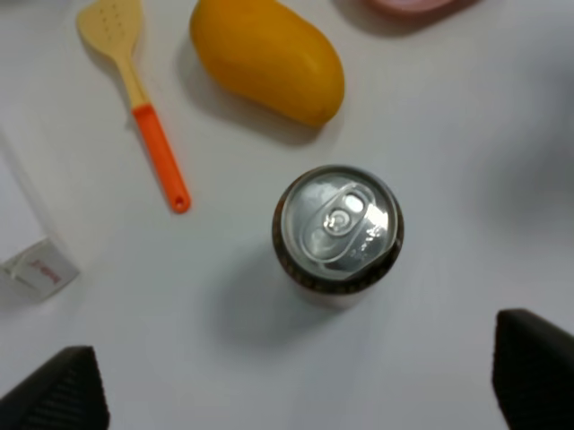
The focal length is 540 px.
* **the can distance to camera:** 0.250 m
* **true width of the can:** 0.061 m
* **the smooth mango camera depth:** 0.341 m
